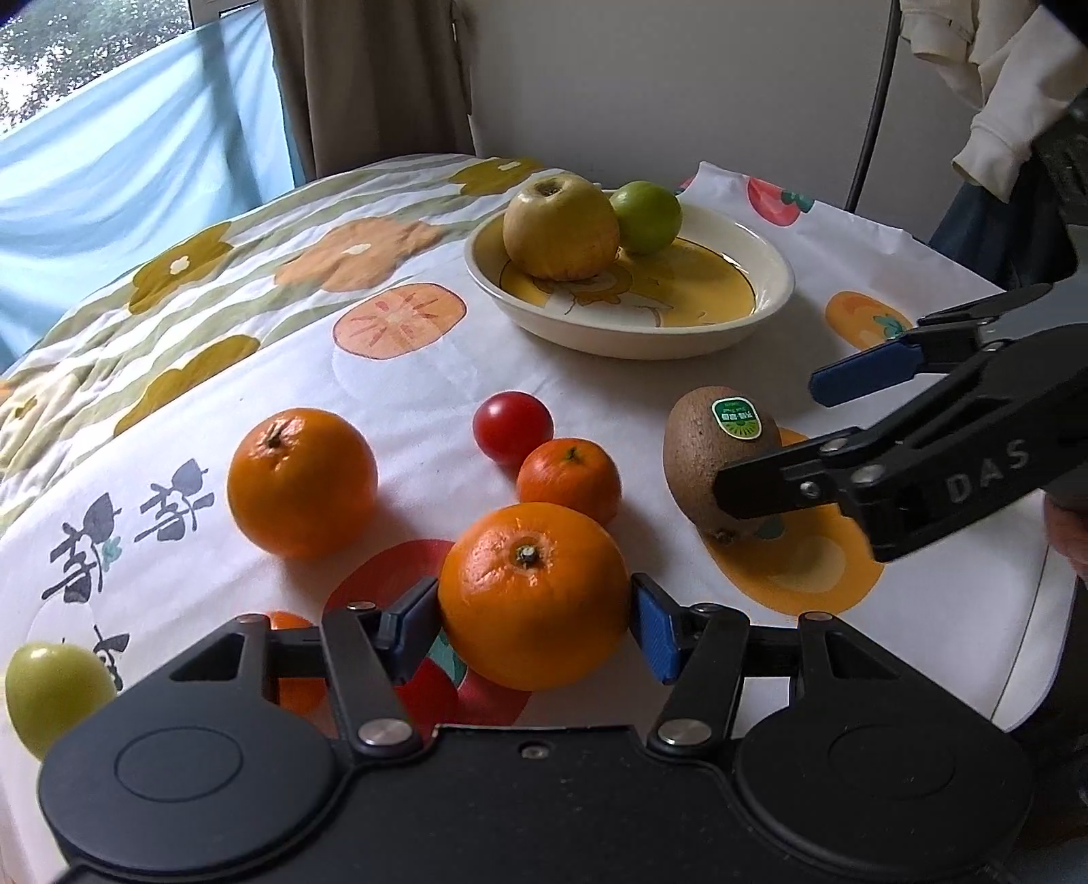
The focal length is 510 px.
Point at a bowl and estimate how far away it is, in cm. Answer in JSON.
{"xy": [693, 299], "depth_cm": 29.2}
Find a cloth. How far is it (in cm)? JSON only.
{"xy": [372, 75], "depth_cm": 103.7}
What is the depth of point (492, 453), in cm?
20.7
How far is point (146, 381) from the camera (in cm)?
59.9
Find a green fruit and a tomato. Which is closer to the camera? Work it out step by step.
Green fruit: at (647, 210), depth ≈ 29.8 cm
Tomato: at (511, 421), depth ≈ 20.5 cm
Compare the depths: 20.5 < 29.8
Answer: tomato
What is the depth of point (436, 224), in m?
0.821
